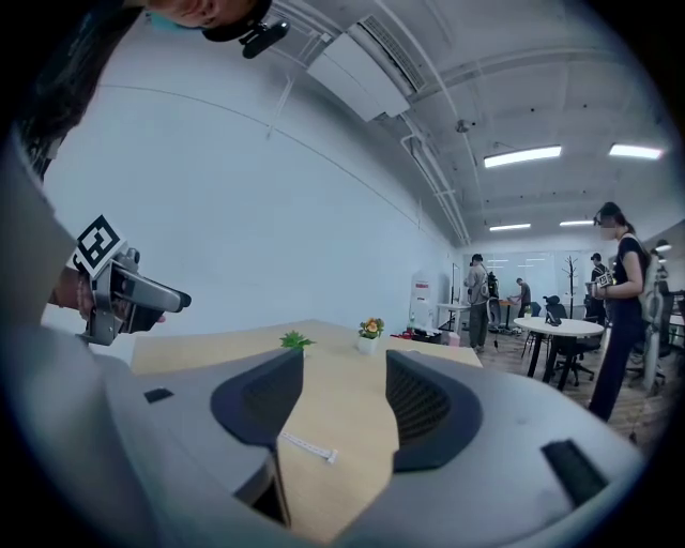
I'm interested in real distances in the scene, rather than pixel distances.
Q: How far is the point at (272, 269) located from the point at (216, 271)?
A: ~34.8 cm
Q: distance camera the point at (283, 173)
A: ~108.1 cm
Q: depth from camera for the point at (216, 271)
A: ~78.9 cm
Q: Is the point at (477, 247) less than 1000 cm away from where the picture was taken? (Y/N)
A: Y
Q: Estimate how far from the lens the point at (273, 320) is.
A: ~101.0 cm
